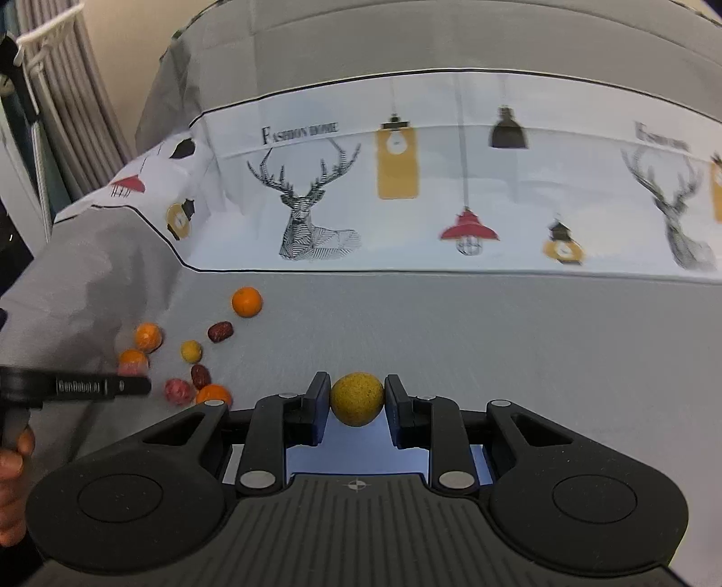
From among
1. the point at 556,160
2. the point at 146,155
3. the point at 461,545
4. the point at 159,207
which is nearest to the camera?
the point at 461,545

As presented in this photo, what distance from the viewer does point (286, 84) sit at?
17.69 inches

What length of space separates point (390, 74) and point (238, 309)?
39.7 cm

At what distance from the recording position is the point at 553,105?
1.213ft

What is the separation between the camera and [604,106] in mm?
343

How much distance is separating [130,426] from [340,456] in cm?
25.6

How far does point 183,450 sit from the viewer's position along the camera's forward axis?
0.206ft

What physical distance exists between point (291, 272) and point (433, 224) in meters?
0.208

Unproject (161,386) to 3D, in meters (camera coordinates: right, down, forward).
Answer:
(-0.239, 0.102, 0.353)

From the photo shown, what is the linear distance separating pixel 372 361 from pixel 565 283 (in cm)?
25.8

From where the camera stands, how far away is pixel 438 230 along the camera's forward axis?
0.448 meters

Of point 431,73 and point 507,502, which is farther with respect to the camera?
point 431,73

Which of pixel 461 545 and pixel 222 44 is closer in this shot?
pixel 461 545

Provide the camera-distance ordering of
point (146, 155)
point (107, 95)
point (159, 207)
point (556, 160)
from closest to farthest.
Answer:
point (556, 160)
point (159, 207)
point (146, 155)
point (107, 95)

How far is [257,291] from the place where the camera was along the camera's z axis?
447mm

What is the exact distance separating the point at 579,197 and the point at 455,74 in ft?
0.831

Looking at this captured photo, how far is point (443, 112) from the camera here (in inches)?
16.60

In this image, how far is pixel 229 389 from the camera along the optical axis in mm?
340

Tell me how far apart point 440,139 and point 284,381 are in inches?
15.12

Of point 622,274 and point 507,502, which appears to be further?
point 622,274

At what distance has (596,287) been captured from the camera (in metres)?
0.348

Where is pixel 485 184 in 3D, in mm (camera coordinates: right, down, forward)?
(181, -168, 435)

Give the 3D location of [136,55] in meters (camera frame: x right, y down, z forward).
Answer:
(-0.610, -0.682, 0.589)
